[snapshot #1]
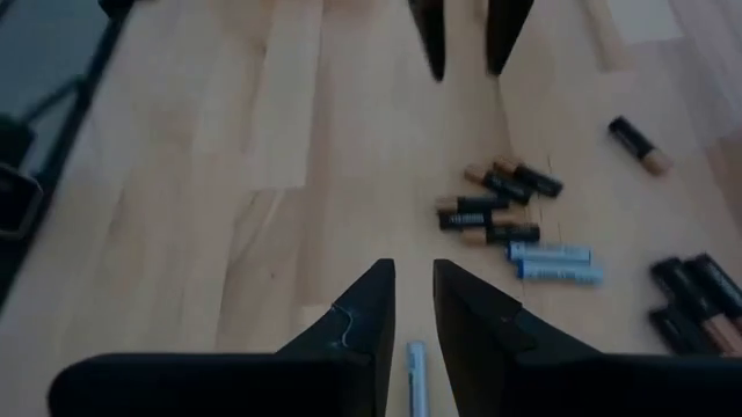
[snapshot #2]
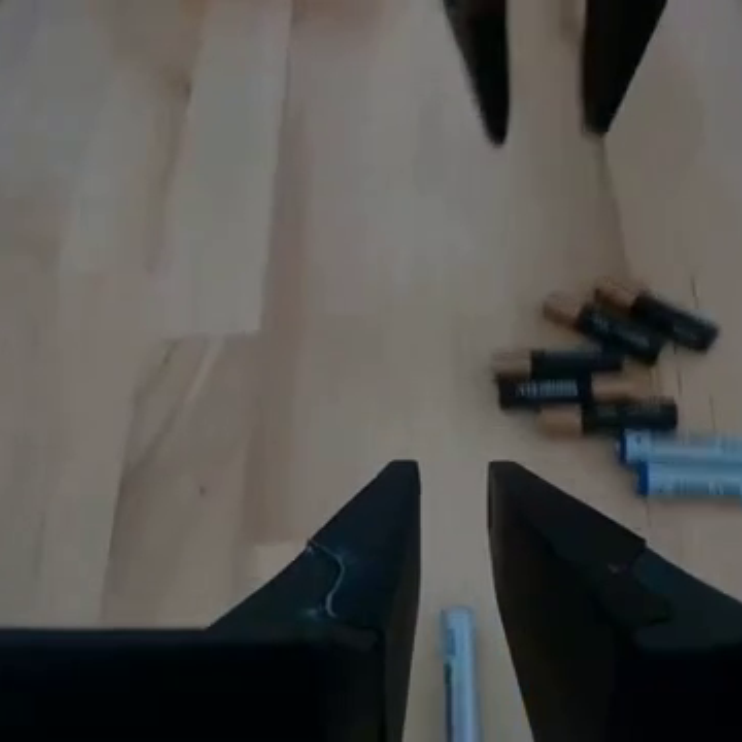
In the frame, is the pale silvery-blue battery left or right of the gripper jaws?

Right

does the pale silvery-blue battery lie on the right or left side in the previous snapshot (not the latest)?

Right

